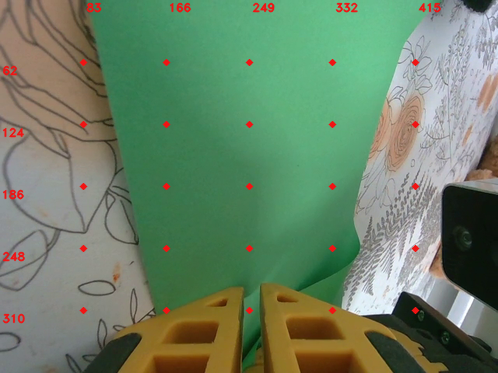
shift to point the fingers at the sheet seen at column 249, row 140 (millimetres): 1 left, 51 up
